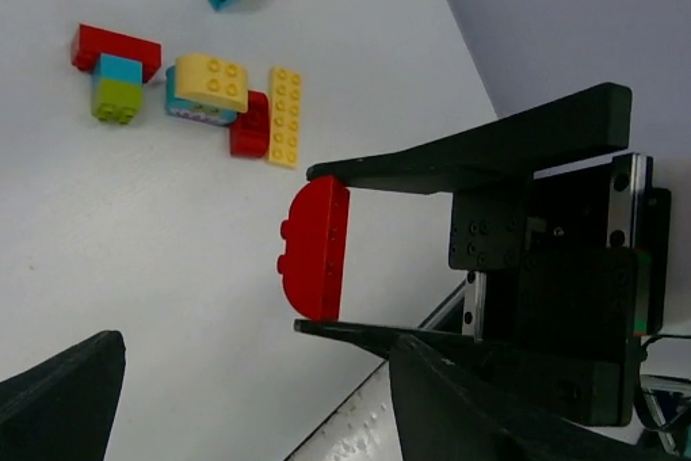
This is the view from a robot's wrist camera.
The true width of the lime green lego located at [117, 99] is 3.5 centimetres.
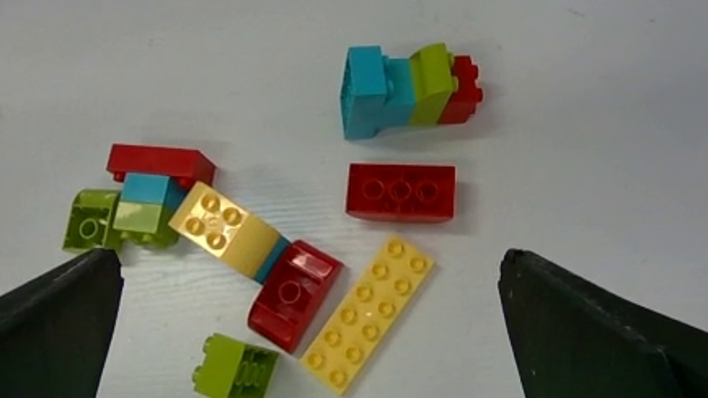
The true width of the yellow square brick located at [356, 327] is 3.0 centimetres.
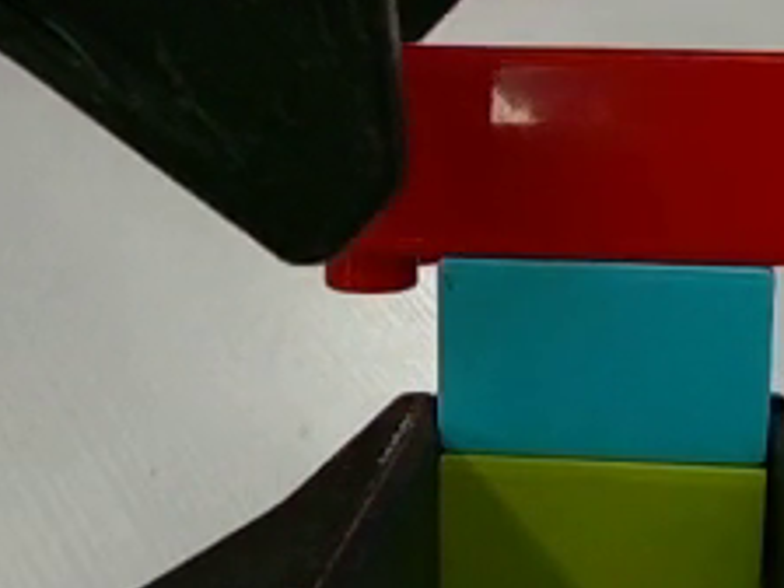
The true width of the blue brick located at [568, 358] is 1.8 centimetres.
